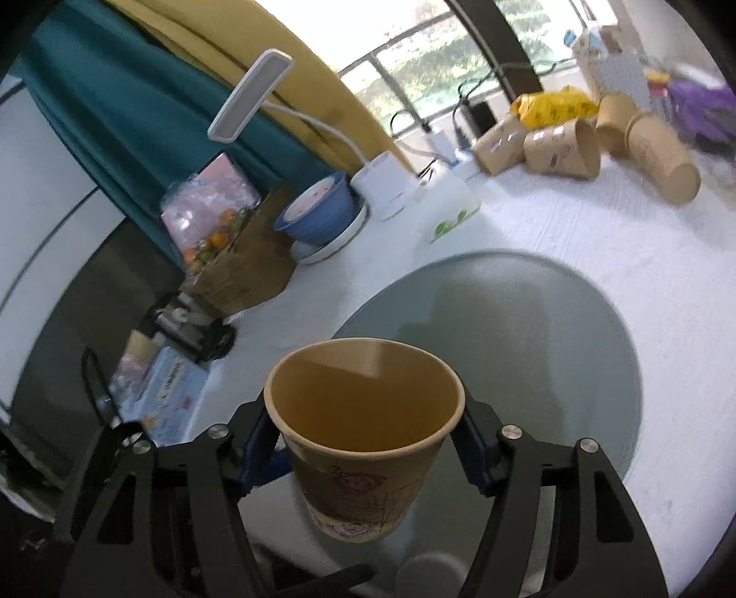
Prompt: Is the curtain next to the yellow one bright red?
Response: No, the curtain next to the yellow one is teal.

Prompt: Could you tell me how far apart the white lamp @ (381,186) and the cup @ (364,433) really are (m)?
Response: 0.423 m.

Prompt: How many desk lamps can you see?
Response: One desk lamp

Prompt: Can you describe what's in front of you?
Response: I'm looking at a table covered in white, with a round grey mat in the middle and a paper cup between my gripper's fingers. More paper cups lie on their sides near the window, and a lamp, a blue bowl and a cardboard box stand along the back. Teal and yellow curtains hang beside the window.

Prompt: Say whether pixel (449,94) sits closer to the lens than the cup @ (364,433) does.
Response: Nope.

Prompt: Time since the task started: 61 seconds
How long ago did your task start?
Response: 61 seconds ago

